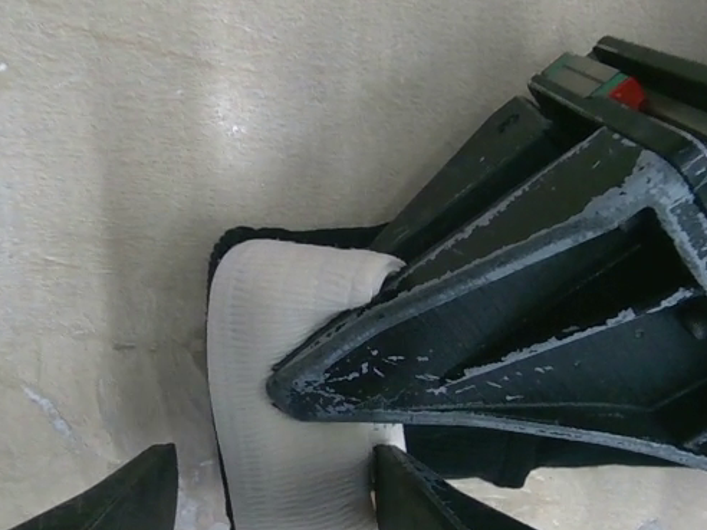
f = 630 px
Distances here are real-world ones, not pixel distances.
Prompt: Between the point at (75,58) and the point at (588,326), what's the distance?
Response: I'd say 0.116 metres.

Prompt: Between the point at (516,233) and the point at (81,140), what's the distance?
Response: I'd say 0.094 metres.

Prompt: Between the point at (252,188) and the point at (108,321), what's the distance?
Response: I'd say 0.047 metres.

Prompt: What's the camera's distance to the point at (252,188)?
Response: Somewhere near 0.149 metres.

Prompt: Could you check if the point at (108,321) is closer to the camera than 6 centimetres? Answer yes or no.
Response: No.

